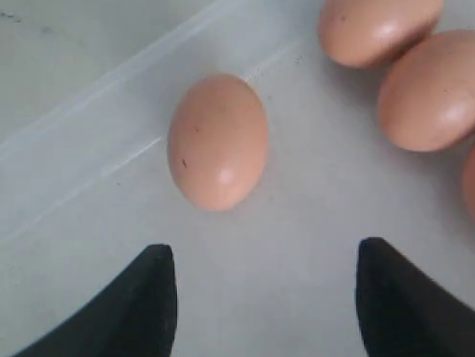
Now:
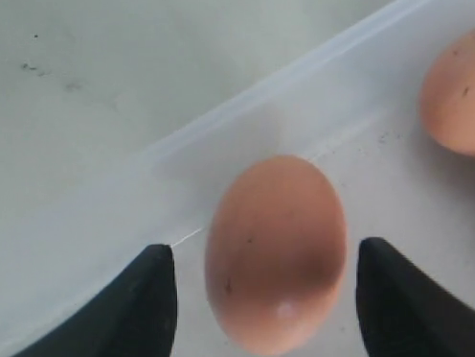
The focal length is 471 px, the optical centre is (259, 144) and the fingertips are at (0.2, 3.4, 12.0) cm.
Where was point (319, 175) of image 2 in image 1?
[248, 88]
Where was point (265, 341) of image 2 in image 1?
[213, 198]
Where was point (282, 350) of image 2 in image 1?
[225, 205]
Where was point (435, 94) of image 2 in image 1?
[325, 21]
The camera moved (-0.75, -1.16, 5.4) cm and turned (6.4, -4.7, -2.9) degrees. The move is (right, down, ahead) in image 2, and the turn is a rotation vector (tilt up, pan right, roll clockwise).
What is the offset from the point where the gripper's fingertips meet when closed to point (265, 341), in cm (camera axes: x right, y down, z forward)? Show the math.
Same point in image 1: (213, 198)
Lens distortion: small
With the camera's turn undone = (213, 198) rotated by (-6.4, 4.7, 2.9) degrees = (247, 250)
Parallax in y = 250 - 341 = -91 px
Pixels from centre = 250 - 144 = 106 px
Depth = (focal length * move down - pixels from centre * move ahead) / parallax = (471 * (-1.16) - 106 * 5.4) / (-91) = (-546.36 - 572.4) / (-91) = -1118.76 / (-91) = 12.3 cm
Right of the camera = (x - centre x) * depth / focal length = (265 - 259) * 12.3 / 471 = 0.2 cm
Down from the camera = (y - centre y) * depth / focal length = (341 - 144) * 12.3 / 471 = 5.1 cm
Offset = (right, down, depth) - fingertips = (0.2, 5.1, 12.3) - (0.2, 3.4, 12.0) = (0.0, 1.7, 0.3) cm
Would closing now pinch that exact spot? maybe
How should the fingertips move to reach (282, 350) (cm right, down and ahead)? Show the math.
Same point in image 1: (225, 205)
Lens distortion: small
With the camera's turn undone = (225, 205) rotated by (-6.4, 4.7, 2.9) degrees = (259, 258)
Parallax in y = 258 - 350 = -92 px
Pixels from centre = 258 - 144 = 114 px
Depth = (focal length * move down - pixels from centre * move ahead) / parallax = (471 * (-1.16) - 114 * 5.4) / (-92) = (-546.36 - 615.6) / (-92) = -1161.96 / (-92) = 12.6 cm
Right of the camera = (x - centre x) * depth / focal length = (282 - 259) * 12.6 / 471 = 0.6 cm
Down from the camera = (y - centre y) * depth / focal length = (350 - 144) * 12.6 / 471 = 5.5 cm
Offset = (right, down, depth) - fingertips = (0.6, 5.5, 12.6) - (0.2, 3.4, 12.0) = (0.4, 2.1, 0.6) cm
Would closing now pinch that exact spot? no
